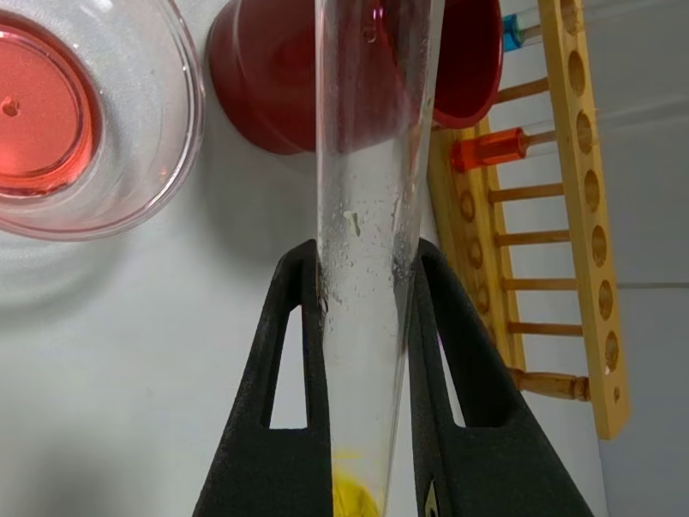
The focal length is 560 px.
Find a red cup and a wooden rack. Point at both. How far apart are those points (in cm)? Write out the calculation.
Red cup: at (262, 27), depth ~ 19.3 cm
Wooden rack: at (468, 195), depth ~ 34.4 cm
Difference across the image ~ 11.8 cm
Depth difference = 34.4 - 19.3 = 15.1 cm
Total distance = sqrt(difference across the image**2 + depth difference**2) = sqrt(11.8**2 + 15.1**2) = 19.2 cm
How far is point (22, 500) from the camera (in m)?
0.170
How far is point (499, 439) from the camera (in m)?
0.116
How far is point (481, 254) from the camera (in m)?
0.352
